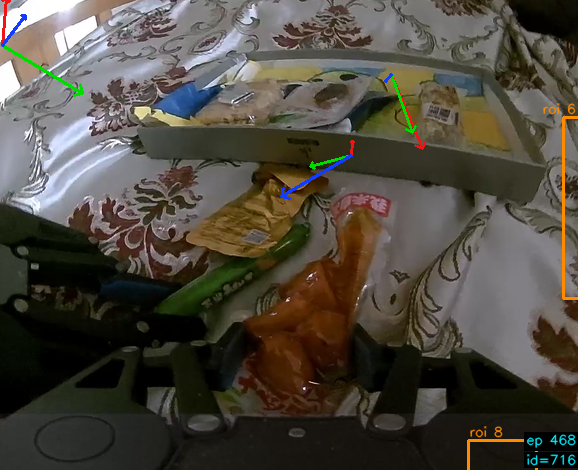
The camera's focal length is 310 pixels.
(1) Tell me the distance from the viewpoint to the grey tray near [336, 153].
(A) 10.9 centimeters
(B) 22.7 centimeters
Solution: (B) 22.7 centimeters
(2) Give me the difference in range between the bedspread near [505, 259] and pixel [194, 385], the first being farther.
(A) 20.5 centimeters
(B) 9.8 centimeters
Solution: (B) 9.8 centimeters
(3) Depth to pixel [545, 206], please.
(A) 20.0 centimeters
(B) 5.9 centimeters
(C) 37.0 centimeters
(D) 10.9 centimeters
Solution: (A) 20.0 centimeters
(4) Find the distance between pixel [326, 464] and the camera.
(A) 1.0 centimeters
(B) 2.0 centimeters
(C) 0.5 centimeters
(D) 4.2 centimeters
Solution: (D) 4.2 centimeters
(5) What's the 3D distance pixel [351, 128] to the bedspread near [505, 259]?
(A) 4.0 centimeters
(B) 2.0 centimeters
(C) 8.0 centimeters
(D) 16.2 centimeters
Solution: (D) 16.2 centimeters
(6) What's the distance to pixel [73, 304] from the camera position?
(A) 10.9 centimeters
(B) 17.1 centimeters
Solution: (B) 17.1 centimeters
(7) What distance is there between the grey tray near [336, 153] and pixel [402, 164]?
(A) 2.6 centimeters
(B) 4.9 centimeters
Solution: (B) 4.9 centimeters
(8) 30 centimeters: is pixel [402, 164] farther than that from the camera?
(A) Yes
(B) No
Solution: (B) No
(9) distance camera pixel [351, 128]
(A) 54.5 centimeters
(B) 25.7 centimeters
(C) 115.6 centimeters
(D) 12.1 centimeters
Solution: (B) 25.7 centimeters
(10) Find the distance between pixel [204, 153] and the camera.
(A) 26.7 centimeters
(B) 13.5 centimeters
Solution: (A) 26.7 centimeters
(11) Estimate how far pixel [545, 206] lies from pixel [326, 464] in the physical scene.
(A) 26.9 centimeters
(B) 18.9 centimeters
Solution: (A) 26.9 centimeters
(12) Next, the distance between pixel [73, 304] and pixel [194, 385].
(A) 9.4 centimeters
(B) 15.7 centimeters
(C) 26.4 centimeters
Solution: (B) 15.7 centimeters
